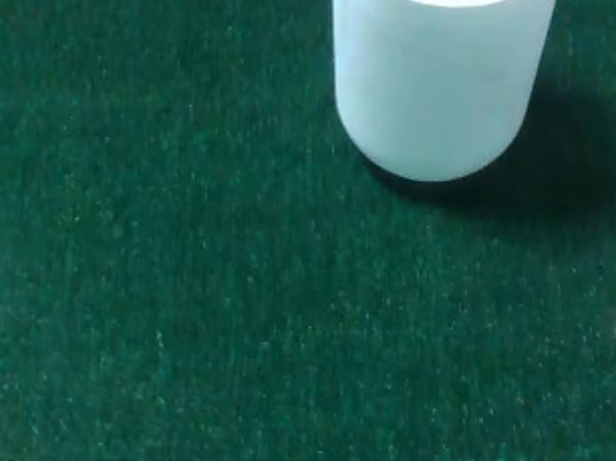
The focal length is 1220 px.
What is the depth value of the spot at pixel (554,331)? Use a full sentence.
The estimated depth of the spot at pixel (554,331) from the camera is 15.8 inches.
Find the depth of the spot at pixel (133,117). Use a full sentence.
Looking through the camera, the spot at pixel (133,117) is about 17.5 inches away.
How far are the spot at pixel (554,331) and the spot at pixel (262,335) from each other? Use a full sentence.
The distance separating the spot at pixel (554,331) and the spot at pixel (262,335) is roughly 3.7 inches.
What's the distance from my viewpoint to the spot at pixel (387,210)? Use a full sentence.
The range from the camera to the spot at pixel (387,210) is 16.7 inches.
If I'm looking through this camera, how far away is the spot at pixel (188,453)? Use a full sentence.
The spot at pixel (188,453) is at a depth of 14.9 inches.
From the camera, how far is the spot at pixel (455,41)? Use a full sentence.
Relative to the camera, the spot at pixel (455,41) sits at a depth of 13.8 inches.
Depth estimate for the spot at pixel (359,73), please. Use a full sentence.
The spot at pixel (359,73) is at a depth of 15.2 inches.
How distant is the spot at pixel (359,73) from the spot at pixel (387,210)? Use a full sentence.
The actual distance between the spot at pixel (387,210) and the spot at pixel (359,73) is close to 2.3 inches.
